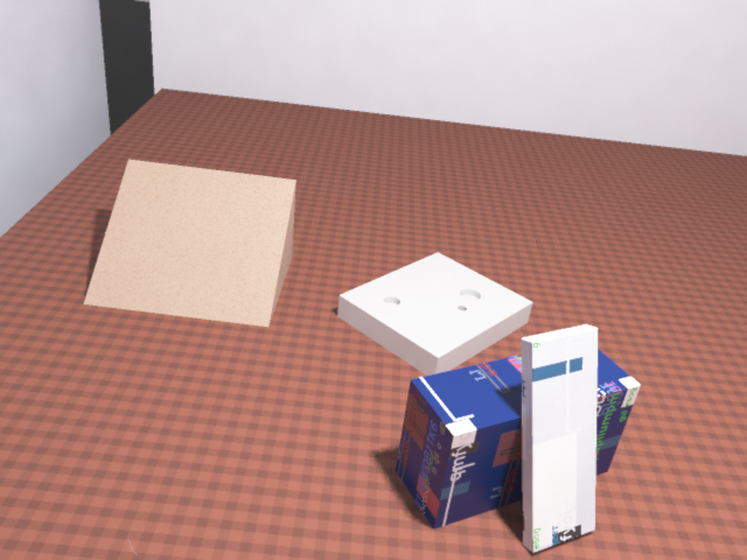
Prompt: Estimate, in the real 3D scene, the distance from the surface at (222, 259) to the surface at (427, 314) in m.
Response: 0.185

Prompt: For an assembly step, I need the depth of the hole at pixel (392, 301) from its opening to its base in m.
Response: 0.006

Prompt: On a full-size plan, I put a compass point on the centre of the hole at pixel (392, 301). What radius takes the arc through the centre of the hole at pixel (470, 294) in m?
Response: 0.074

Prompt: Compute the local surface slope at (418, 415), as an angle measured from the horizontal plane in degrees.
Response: 90

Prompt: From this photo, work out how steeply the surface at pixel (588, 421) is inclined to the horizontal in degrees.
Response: 69

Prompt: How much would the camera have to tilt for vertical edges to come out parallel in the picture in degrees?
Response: 30

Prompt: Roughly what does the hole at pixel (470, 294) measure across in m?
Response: 0.019

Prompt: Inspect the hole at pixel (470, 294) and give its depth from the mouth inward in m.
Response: 0.006

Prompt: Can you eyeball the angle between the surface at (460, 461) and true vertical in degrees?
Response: 0

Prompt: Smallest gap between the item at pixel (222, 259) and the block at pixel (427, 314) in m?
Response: 0.055

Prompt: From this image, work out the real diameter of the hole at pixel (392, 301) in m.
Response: 0.015

